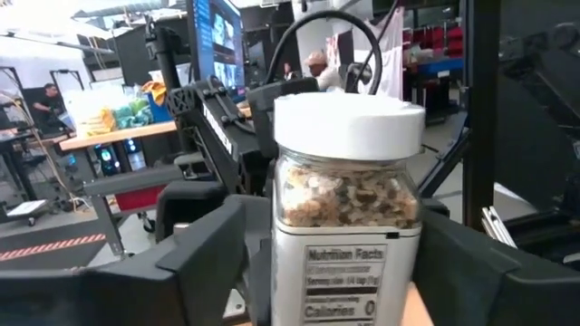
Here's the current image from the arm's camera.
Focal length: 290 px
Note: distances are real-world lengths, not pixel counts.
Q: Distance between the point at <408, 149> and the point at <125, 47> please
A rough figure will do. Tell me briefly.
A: It's about 106 inches.
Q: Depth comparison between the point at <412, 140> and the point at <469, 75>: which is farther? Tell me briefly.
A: The point at <469, 75> is further away.
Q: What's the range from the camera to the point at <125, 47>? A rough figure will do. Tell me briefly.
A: It's roughly 88 inches from the lens.
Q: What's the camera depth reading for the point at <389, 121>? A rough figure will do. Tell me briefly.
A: It's roughly 3 inches from the lens.
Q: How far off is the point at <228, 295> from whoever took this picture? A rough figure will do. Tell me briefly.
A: That's 3 inches.
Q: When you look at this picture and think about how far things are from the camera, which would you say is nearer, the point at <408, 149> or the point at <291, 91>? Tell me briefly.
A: Going with the point at <408, 149>.
